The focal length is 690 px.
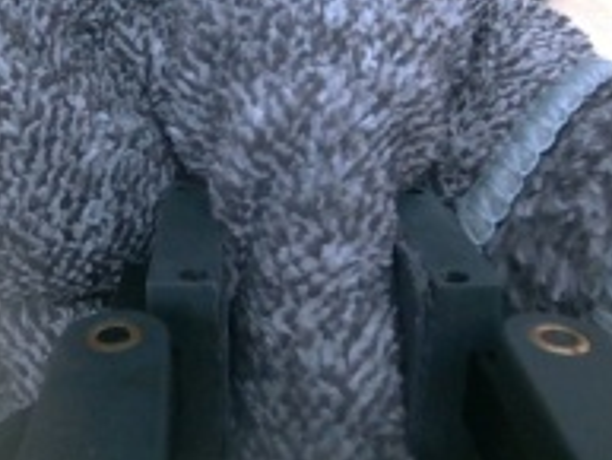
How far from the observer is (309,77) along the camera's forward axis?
0.072m

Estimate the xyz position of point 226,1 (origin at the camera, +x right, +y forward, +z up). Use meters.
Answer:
(-0.009, 0.076, 0.026)

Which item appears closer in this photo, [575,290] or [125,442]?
[125,442]

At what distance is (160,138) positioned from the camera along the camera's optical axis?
81 mm

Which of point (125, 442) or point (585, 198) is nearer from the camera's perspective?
point (125, 442)

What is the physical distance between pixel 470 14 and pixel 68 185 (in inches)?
2.10

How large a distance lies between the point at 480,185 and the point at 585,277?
0.016 metres

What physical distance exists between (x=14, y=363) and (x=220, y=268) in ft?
0.101

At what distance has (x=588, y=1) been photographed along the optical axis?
14.8 cm

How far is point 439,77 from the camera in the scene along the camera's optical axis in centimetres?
8.1

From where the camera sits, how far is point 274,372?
74 mm

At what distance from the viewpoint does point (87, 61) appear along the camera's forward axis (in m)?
0.078

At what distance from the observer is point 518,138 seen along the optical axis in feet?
0.272

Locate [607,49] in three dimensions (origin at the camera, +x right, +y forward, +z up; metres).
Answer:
(0.061, 0.145, 0.037)

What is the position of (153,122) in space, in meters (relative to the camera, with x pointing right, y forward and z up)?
(-0.018, 0.081, 0.013)

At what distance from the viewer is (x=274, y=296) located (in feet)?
0.239

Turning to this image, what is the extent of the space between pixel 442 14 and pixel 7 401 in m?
0.075

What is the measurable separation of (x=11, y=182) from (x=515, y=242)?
5.7 centimetres

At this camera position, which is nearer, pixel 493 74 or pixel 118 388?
pixel 118 388

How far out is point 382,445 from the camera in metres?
0.075

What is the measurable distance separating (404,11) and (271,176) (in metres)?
0.025
